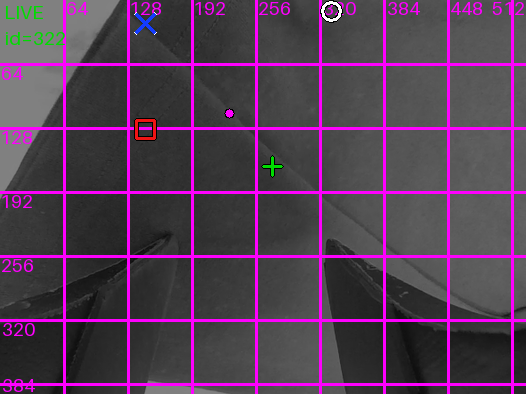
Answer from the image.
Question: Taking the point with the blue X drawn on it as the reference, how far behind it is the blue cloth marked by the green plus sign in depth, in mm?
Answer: 38 mm.

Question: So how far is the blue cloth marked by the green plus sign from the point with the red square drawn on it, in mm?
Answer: 55 mm.

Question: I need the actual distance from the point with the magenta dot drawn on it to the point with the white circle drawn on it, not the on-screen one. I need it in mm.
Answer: 58 mm.

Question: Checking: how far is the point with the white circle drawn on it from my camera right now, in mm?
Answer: 140 mm.

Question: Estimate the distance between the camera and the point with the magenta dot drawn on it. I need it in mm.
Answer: 140 mm.

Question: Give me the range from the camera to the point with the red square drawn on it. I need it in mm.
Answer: 129 mm.

